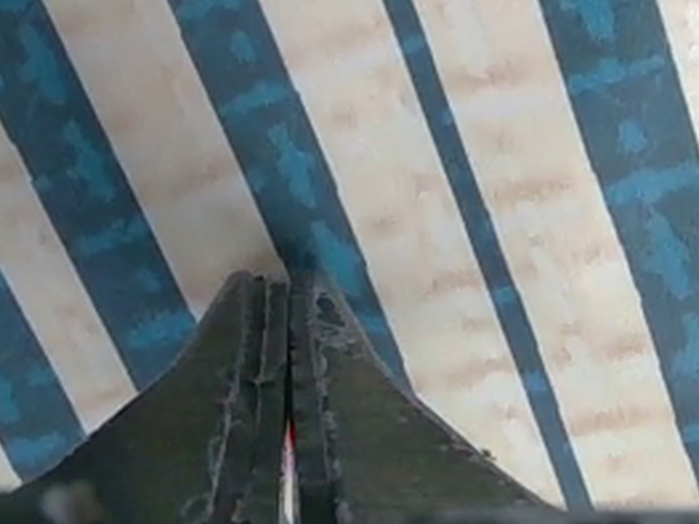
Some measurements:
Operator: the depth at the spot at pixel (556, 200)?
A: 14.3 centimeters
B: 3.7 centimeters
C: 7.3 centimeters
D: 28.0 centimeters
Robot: A
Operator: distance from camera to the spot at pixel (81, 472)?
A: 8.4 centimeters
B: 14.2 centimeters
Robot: A
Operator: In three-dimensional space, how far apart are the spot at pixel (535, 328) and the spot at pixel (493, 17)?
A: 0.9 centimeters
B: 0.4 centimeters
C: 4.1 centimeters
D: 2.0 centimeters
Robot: C
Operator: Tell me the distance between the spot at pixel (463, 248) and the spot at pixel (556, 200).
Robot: 1.3 centimeters
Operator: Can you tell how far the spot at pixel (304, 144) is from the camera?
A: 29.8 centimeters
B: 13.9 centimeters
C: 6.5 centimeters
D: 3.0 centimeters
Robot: B
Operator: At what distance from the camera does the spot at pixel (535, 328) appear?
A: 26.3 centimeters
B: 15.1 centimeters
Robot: B
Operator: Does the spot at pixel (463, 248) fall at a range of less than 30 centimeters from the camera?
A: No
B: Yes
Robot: B
